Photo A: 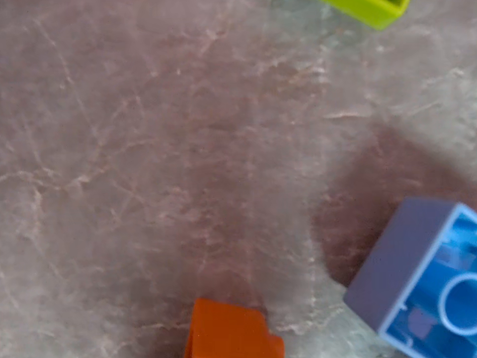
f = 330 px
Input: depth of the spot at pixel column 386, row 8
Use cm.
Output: 8.3 cm.
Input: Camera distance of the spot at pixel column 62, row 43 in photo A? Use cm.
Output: 8.8 cm.
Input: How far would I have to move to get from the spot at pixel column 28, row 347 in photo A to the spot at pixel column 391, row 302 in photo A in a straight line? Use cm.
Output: 9.7 cm.
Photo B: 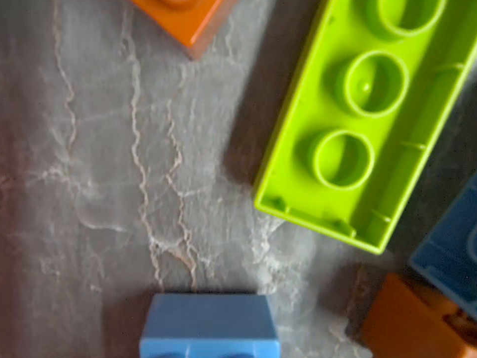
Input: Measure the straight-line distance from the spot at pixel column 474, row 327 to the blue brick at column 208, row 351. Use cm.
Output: 5.7 cm.
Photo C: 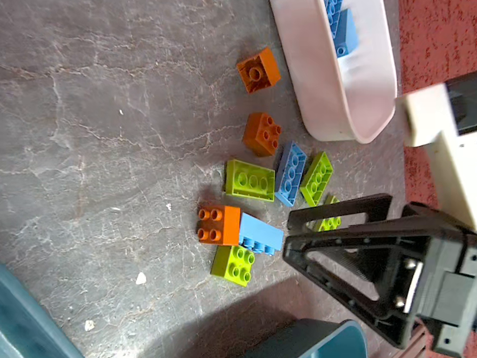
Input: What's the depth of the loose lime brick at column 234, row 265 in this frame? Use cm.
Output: 30.4 cm.
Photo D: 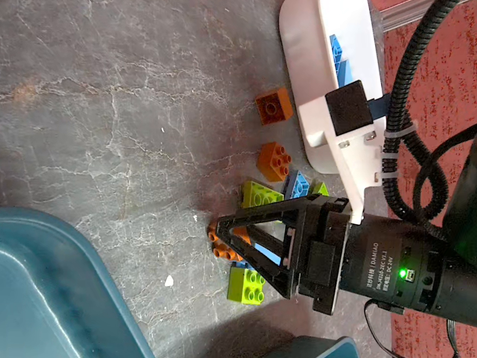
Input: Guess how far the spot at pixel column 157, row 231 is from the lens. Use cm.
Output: 27.3 cm.
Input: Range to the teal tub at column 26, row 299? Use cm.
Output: 18.8 cm.
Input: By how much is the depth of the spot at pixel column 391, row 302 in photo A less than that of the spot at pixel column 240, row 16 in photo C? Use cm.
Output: 28.5 cm.
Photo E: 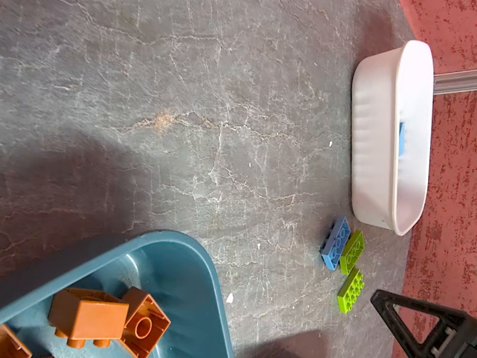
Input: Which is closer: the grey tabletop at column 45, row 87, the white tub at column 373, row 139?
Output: The grey tabletop.
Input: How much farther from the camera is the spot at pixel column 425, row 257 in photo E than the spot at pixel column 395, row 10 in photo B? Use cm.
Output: 75.2 cm.
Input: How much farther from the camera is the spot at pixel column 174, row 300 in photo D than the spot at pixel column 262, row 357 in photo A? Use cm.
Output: 21.1 cm.
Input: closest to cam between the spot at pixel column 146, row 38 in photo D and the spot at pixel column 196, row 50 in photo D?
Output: The spot at pixel column 146, row 38 in photo D.
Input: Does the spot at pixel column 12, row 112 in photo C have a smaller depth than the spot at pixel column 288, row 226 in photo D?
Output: Yes.
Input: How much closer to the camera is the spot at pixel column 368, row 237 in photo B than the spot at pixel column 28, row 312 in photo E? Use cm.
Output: 9.3 cm.
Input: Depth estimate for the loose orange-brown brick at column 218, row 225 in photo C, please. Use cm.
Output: 28.7 cm.
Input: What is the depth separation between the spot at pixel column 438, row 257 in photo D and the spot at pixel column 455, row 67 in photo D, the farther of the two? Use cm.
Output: 54.8 cm.
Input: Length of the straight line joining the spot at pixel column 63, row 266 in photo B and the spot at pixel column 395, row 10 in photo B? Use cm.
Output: 10.2 cm.
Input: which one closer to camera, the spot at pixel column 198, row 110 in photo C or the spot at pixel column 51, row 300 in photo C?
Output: The spot at pixel column 51, row 300 in photo C.
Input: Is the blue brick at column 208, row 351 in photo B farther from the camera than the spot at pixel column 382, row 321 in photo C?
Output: No.
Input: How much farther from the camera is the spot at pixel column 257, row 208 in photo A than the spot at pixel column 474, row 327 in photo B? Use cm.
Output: 2.0 cm.
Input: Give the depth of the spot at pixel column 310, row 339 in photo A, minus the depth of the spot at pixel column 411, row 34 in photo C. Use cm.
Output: -66.5 cm.
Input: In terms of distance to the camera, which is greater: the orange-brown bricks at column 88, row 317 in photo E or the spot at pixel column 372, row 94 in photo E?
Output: The spot at pixel column 372, row 94 in photo E.
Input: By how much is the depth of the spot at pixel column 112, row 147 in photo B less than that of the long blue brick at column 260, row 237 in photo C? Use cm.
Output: 23.0 cm.
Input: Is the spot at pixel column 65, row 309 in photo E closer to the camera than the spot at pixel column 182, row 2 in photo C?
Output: Yes.
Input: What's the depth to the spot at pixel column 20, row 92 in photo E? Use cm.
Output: 17.3 cm.
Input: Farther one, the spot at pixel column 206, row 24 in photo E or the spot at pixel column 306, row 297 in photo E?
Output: The spot at pixel column 306, row 297 in photo E.
